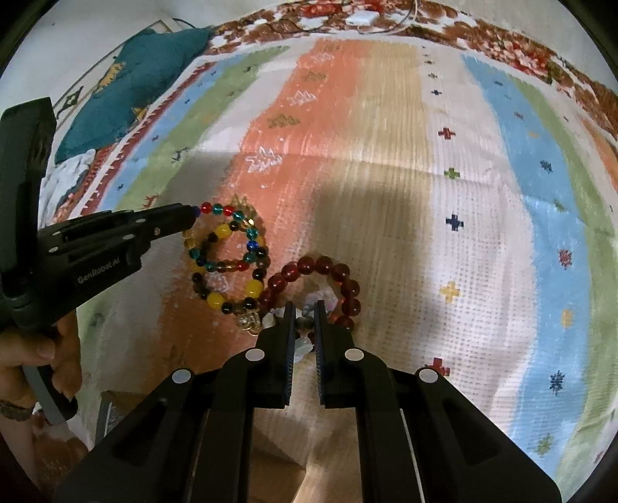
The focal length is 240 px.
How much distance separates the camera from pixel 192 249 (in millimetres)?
181

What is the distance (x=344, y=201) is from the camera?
19.7 cm

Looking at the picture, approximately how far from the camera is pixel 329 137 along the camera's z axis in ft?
0.77

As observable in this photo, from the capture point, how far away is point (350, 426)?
126 millimetres

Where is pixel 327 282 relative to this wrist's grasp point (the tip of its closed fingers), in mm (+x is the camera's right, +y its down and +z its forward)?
(13, -16, 43)

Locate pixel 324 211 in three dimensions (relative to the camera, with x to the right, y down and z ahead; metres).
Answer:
(0.014, -0.035, 0.197)

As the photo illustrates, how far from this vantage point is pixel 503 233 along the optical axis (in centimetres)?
15.2

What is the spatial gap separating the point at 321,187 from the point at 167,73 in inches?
26.11

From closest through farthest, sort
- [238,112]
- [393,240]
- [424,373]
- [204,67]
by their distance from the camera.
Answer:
[424,373], [393,240], [238,112], [204,67]

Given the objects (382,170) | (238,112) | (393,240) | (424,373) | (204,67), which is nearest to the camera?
(424,373)

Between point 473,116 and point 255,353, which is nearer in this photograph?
point 255,353

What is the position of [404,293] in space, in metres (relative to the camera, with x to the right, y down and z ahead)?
(0.068, 0.028, 0.157)

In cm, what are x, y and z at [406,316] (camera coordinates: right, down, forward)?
(6.8, 4.3, 15.1)

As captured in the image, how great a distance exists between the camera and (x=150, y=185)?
0.27 metres

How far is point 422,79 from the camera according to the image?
0.26 m

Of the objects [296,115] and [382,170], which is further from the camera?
[296,115]

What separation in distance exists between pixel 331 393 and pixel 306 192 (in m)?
0.17

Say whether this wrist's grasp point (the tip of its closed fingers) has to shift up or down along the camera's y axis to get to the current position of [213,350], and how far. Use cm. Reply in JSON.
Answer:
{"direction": "down", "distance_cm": 4.0}

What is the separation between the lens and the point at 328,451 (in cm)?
12.1

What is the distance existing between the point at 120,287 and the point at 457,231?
0.34 m

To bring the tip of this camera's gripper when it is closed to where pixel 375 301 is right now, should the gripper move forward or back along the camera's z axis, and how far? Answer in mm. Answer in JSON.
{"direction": "forward", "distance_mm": 31}

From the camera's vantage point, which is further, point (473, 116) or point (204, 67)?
point (204, 67)

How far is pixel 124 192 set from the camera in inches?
11.26

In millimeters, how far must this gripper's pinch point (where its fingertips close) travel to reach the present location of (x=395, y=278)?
73

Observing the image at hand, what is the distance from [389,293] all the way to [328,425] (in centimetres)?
10.3

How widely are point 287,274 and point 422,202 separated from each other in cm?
12.6

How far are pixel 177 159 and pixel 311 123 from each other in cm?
19.1
